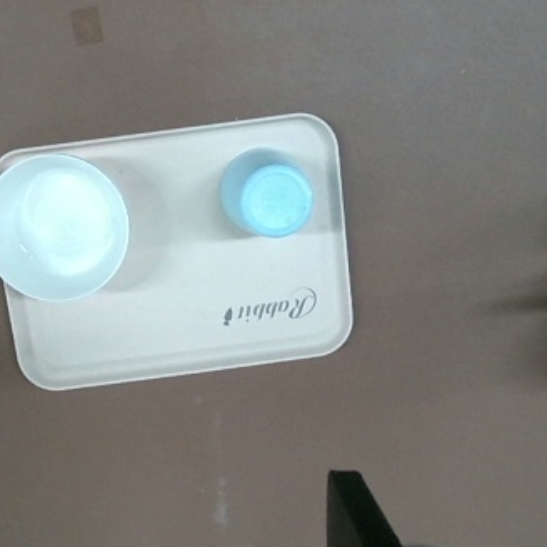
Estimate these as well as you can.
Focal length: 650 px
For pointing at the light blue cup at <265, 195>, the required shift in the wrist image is up.
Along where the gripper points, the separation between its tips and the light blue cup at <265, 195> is thirty-two centimetres.
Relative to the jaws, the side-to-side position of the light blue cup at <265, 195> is seven centimetres to the right.
